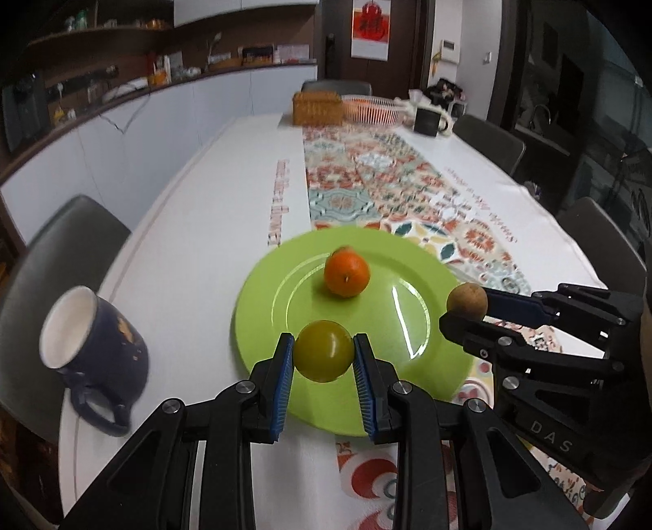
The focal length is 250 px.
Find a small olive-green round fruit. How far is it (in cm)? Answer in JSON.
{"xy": [322, 354], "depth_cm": 10.0}
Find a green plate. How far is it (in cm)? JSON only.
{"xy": [401, 304], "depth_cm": 23.2}
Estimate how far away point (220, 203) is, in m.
0.36
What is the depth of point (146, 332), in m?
0.21
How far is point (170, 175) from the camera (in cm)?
112.3
